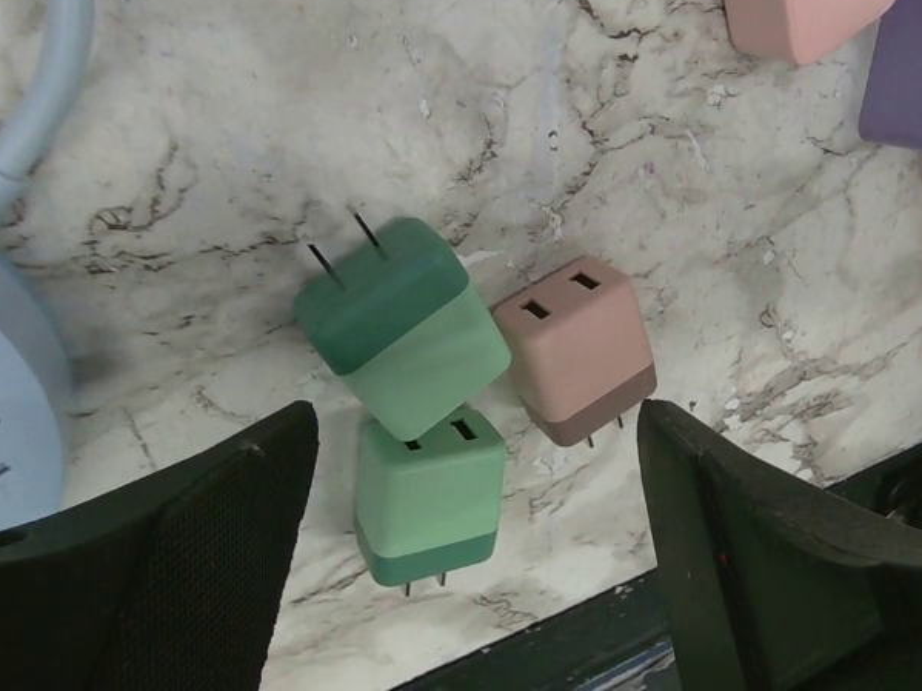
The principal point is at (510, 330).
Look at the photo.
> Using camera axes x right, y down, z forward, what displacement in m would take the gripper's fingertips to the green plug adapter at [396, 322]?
(-0.020, -0.020, 0.013)
